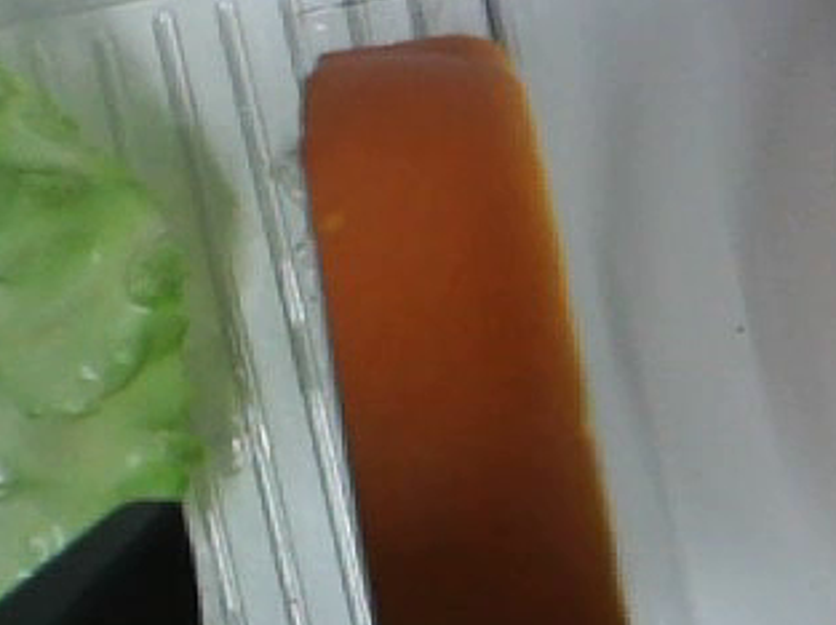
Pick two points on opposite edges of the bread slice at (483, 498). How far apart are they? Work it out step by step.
Real size ≈ 1.8 cm
Opposite edges: (360, 520), (599, 478)
Size in pixels = √((599 − 360)² + (520 − 478)²) = 243 px
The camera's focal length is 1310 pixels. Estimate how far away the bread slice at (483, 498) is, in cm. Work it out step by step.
Distance = focal length × real size / size in pixels = 1310 × 1.8 / 243 = 9.7 cm
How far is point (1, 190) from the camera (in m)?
0.193
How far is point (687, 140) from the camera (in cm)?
23.0
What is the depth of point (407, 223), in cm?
9.8
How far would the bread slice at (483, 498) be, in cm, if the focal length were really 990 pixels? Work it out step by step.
Distance = focal length × real size / size in pixels = 990 × 1.8 / 243 = 7.3 cm
